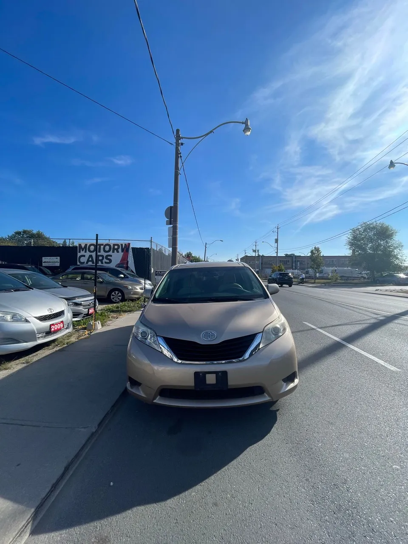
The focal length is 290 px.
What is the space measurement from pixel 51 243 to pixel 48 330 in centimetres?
2476

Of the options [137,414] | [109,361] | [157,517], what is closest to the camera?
[157,517]

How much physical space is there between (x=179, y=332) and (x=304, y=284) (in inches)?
1634

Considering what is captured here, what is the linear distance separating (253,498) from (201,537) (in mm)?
464

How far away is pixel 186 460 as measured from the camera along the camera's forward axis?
245cm

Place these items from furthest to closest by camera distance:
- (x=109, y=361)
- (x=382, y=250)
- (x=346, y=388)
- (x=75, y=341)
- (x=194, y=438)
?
(x=382, y=250) > (x=75, y=341) > (x=109, y=361) > (x=346, y=388) > (x=194, y=438)

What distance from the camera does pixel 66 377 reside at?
408 centimetres

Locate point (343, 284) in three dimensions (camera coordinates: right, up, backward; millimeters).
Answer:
(19779, -1836, -41062)

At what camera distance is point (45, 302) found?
5.32 meters

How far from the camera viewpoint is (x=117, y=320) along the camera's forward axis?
8.30 metres

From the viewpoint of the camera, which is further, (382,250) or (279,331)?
(382,250)

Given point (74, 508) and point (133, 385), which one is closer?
point (74, 508)

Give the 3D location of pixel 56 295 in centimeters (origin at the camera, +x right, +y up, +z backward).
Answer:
(-348, -56, -686)

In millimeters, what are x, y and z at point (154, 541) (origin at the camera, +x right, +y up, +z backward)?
(-296, -1611, -1731)

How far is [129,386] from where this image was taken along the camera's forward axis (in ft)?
9.71

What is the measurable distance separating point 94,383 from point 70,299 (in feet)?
12.5

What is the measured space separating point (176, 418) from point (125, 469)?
31.7 inches

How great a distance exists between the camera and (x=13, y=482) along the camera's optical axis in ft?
7.06

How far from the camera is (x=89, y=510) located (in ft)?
6.48

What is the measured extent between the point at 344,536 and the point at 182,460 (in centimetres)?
125

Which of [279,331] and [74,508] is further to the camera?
[279,331]

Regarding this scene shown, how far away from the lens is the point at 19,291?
5.45 metres

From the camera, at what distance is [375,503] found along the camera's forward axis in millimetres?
1973
